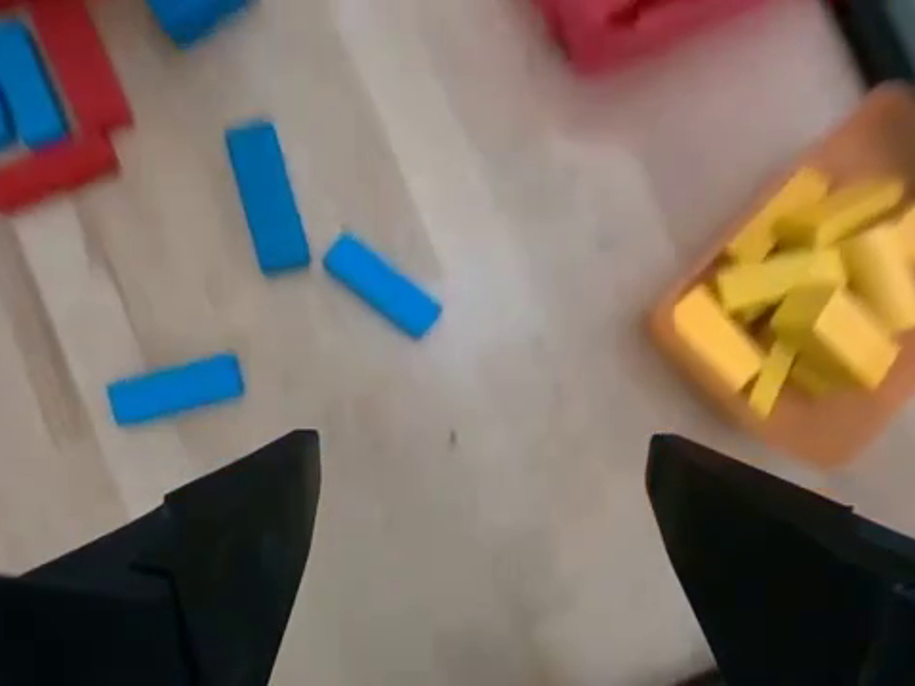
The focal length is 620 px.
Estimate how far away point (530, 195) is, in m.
0.39
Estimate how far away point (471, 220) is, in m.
0.39
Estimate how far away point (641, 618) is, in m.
0.37
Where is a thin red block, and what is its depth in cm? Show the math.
Pixel: (69, 37)
Endpoints: (53, 74), (105, 51)
Span in the image = √((105 - 53)² + (74 - 51)²) = 57 px
Actual span ≈ 3.5 cm
Distance from the camera = focal length × actual span / span in the image = 620 × 3.5 / 57 = 38.1 cm
